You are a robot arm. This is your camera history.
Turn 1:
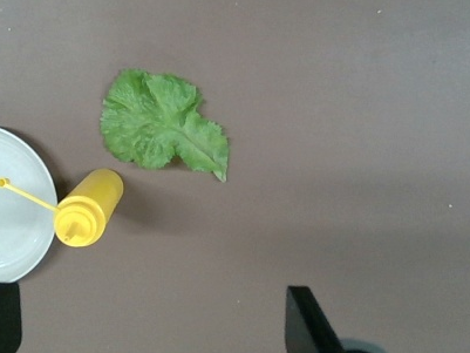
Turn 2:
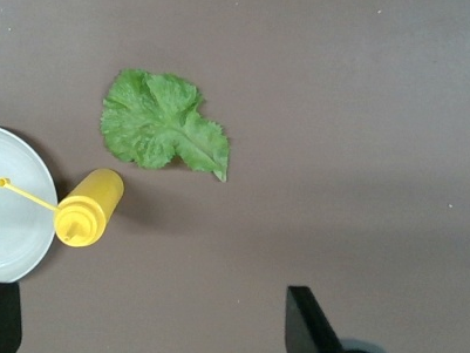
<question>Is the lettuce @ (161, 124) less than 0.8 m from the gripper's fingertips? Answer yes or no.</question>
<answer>Yes</answer>
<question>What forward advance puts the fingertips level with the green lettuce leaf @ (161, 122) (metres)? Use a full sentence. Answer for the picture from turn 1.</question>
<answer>Along the tool axis, the green lettuce leaf @ (161, 122) sits beyond the tool tip by 0.376 m.</answer>
